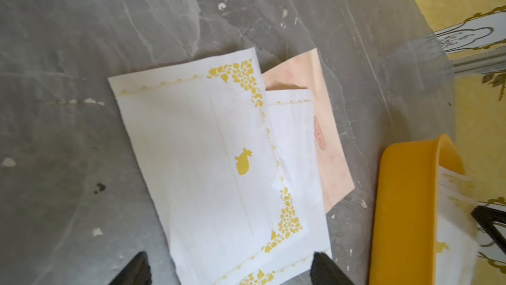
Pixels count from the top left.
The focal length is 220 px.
Prompt: State whether the fingertips appear to the right or left of the shallow mustard-yellow plastic tray @ (403, 255) in the image.
Response: left

Prompt: To bring the stationery paper @ (193, 108) to the shallow mustard-yellow plastic tray @ (403, 255), should the robot move it toward the left or the right side of the image?
Response: right

Prompt: In comparison to the shallow mustard-yellow plastic tray @ (403, 255), how is the stationery paper @ (193, 108) placed relative to the camera: closer or farther?
Response: closer

Prompt: Image-space vertical direction needed to move the shallow mustard-yellow plastic tray @ (403, 255) onto the stationery paper @ (193, 108): up or down?
Response: up

